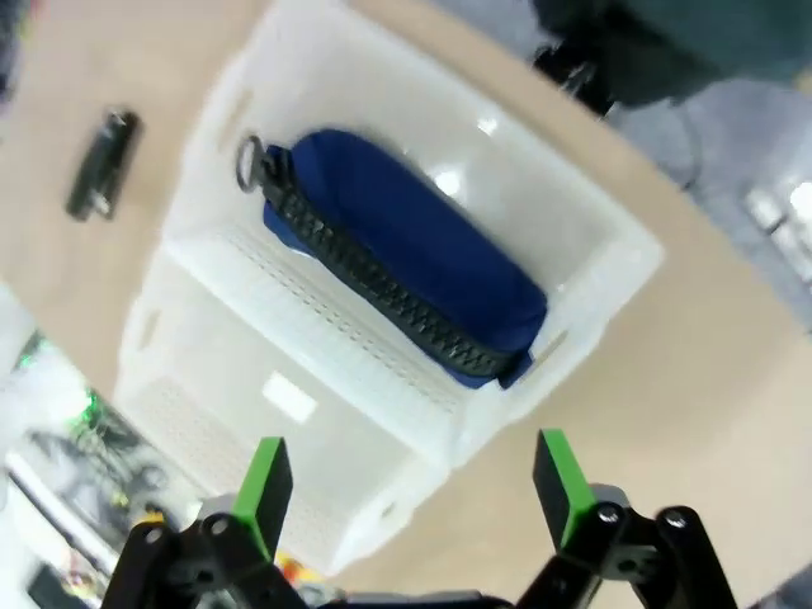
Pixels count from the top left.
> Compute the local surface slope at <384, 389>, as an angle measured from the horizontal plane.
82 deg
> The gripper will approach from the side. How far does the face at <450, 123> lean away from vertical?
90 deg
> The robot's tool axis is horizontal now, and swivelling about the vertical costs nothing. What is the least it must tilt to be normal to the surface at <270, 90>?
8 deg
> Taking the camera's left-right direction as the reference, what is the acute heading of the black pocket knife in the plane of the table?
58 deg
